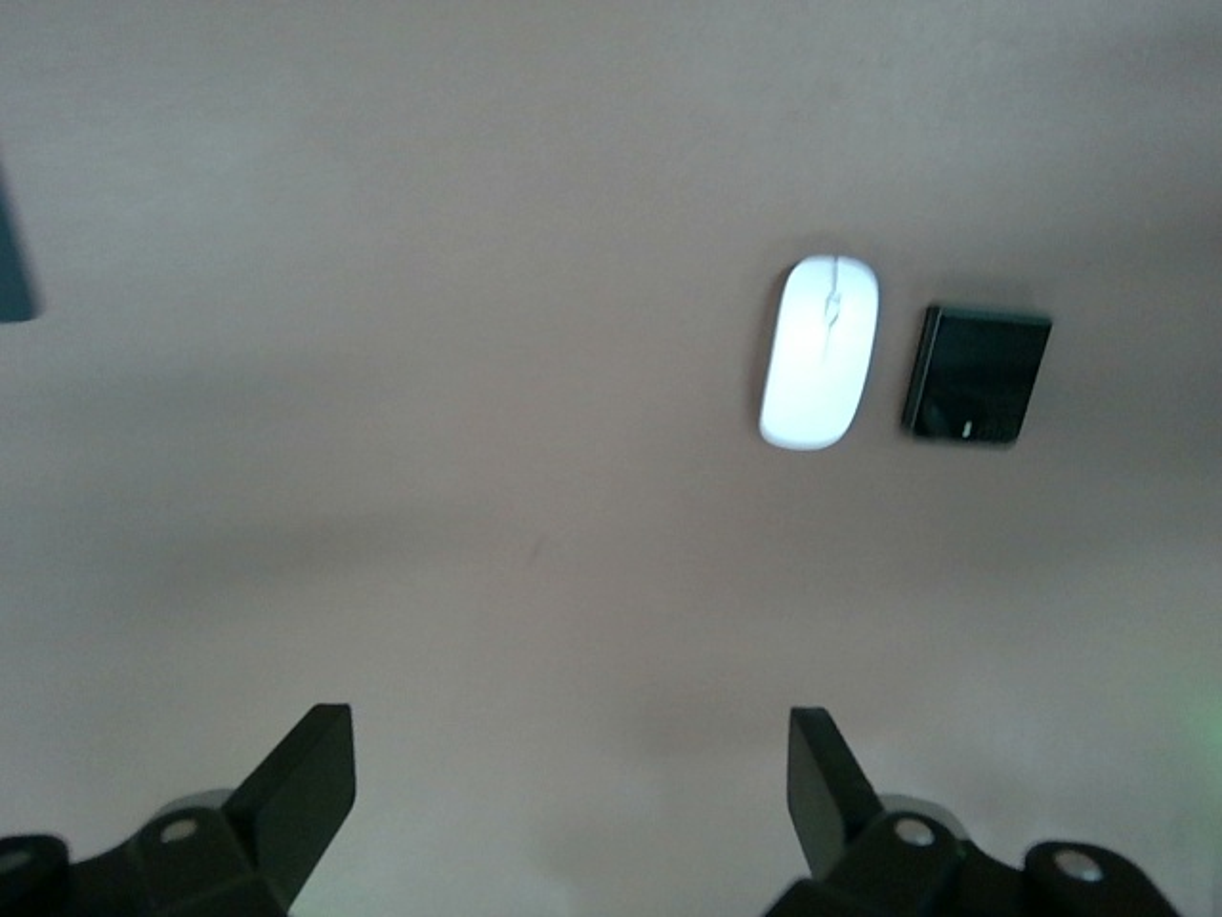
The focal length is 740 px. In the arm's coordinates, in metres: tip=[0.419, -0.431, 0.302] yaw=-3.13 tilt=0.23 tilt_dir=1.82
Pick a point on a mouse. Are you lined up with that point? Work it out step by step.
Mouse: at (820, 352)
Going straight down, the gripper lands at: (570, 414)
Offset right in the image ≈ 0.145 m
Offset up in the image ≈ 0.038 m
Image right, in the arm's axes = (cos(yaw), sin(yaw)) = (cos(-3.13), sin(-3.13)) = (-1.000, -0.012)
Image up, in the arm's axes = (-sin(yaw), cos(yaw)) = (0.012, -1.000)
Move = offset right × image right + offset up × image up = 0.145 × (-1.000, -0.012) + 0.038 × (0.012, -1.000) = (-0.145, -0.040) m
New position = tip + move = (0.419, -0.431) + (-0.145, -0.040) = (0.274, -0.471) m
Distance to move = √((-0.145)² + (-0.040)²) = 0.150 m
Lined up (within 0.02 m)? 0.150 ≥ 0.02, so no
